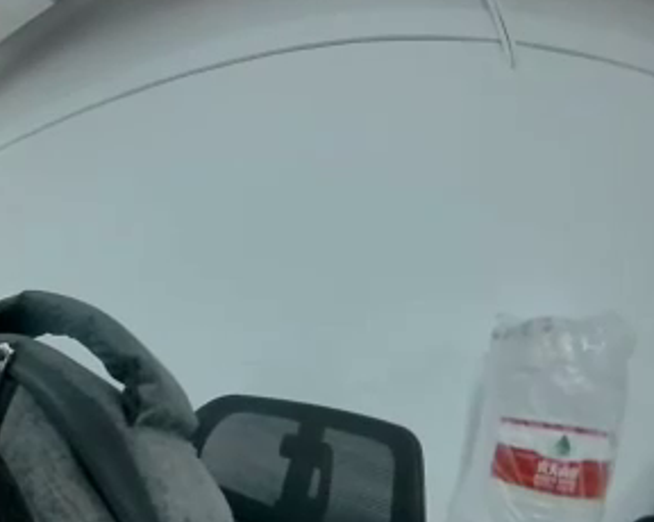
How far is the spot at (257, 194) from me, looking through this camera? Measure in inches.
35.4 inches
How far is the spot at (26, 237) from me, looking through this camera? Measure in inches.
38.4 inches
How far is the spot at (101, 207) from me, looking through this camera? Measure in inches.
37.8 inches
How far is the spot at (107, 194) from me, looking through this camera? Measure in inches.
38.3 inches
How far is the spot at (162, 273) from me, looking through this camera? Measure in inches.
33.6 inches
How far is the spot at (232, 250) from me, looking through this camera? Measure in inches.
33.6 inches
